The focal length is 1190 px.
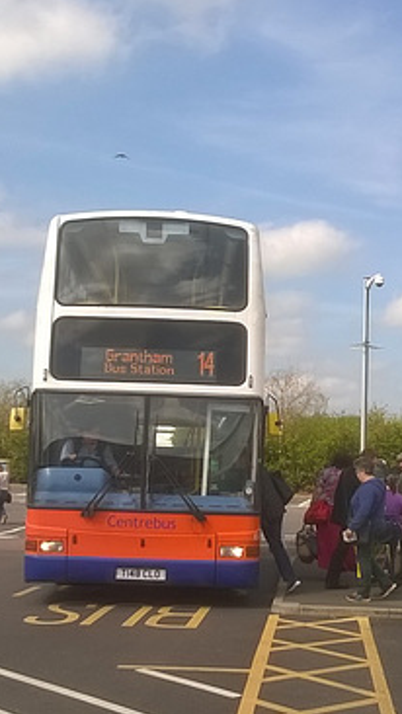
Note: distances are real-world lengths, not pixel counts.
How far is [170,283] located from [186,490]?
7.54ft

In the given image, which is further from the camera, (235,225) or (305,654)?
(235,225)

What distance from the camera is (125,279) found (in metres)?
13.2

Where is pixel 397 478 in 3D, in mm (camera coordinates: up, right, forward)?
(-1865, 2999, 18029)

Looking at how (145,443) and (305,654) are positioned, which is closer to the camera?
(305,654)

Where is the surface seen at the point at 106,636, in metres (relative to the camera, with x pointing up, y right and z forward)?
(-2.64, -0.89, 11.11)

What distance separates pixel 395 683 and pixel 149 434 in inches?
187

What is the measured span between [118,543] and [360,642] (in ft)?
9.99

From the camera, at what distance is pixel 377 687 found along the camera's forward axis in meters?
8.82

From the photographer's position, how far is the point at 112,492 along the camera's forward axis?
1288cm

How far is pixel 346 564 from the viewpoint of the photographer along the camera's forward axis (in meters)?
16.2

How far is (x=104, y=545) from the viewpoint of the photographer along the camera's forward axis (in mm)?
12814

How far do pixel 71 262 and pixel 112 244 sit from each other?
1.65 feet

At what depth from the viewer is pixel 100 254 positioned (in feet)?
43.7

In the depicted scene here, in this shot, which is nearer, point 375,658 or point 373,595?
point 375,658

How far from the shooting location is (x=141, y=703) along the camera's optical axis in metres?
8.08

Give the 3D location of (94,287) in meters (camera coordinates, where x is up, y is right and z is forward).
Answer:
(0.76, -1.18, 13.17)

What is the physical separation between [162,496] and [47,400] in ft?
5.35

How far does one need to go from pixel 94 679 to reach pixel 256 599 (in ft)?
19.2

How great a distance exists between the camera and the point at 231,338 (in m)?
13.0

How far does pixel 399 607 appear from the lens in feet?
42.0
